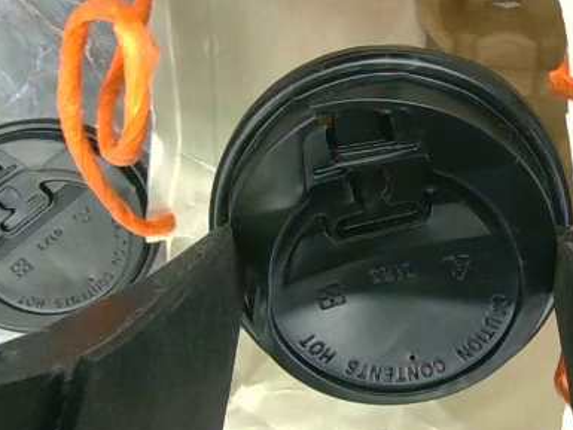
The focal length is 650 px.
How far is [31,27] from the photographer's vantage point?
374 mm

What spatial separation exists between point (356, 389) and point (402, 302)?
2.5 cm

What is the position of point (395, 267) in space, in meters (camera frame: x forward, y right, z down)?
(0.146, 0.025, 0.012)

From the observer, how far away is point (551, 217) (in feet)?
0.452

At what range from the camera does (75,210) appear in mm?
283

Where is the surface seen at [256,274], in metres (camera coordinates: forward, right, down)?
(0.148, -0.006, 0.013)

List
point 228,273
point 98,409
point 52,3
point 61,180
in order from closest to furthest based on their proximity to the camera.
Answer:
point 98,409
point 228,273
point 61,180
point 52,3

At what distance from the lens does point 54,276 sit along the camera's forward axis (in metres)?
0.285

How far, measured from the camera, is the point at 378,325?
15.1 centimetres

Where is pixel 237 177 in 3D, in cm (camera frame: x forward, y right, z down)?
(14.7, -1.0, -0.9)

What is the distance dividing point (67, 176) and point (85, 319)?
0.628 feet

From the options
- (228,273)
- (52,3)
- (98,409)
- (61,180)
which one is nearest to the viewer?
(98,409)

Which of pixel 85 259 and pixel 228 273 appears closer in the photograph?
pixel 228 273

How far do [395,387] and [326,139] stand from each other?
0.064m

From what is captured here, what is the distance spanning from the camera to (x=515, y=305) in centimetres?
14.4

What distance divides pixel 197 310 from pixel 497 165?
0.069 meters

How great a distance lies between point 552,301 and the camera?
5.60 inches

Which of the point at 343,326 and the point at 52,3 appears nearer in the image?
the point at 343,326

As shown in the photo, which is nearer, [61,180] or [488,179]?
[488,179]

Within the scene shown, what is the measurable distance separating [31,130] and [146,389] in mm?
209

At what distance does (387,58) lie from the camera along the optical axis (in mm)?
140

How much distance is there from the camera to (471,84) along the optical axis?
0.139 m

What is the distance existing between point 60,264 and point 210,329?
0.590 ft
